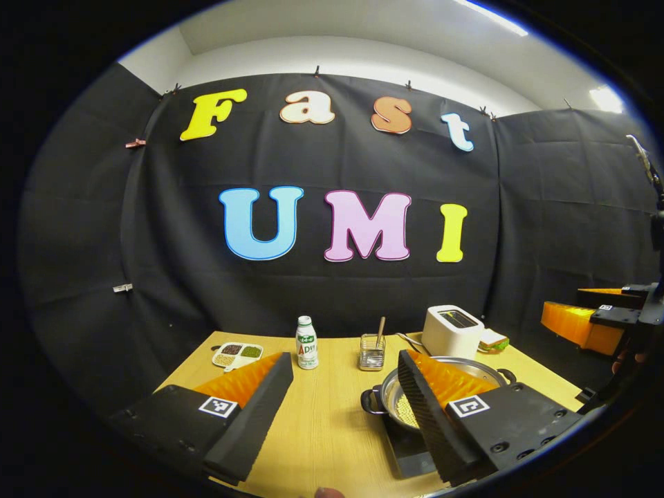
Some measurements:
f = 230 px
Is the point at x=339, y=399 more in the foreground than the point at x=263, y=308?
yep
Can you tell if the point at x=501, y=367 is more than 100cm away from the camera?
nope
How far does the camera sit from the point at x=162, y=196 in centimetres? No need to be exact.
74
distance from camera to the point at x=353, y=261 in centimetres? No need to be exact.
89
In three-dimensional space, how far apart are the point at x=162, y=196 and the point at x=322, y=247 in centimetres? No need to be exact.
77
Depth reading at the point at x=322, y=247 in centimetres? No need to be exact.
87
